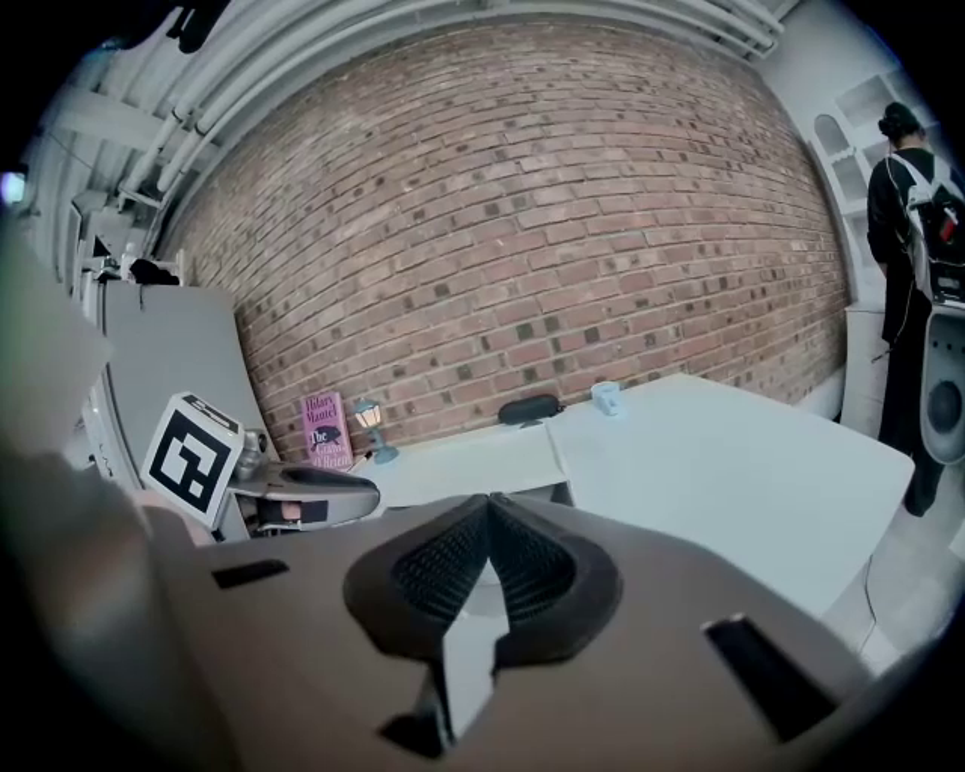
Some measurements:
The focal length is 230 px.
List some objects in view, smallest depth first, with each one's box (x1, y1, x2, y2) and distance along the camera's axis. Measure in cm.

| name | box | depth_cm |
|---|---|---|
| light blue mug | [591, 381, 624, 418] | 49.5 |
| blue lantern lamp | [353, 400, 400, 464] | 56.6 |
| black case | [498, 394, 564, 425] | 56.8 |
| pink book | [302, 392, 353, 470] | 63.5 |

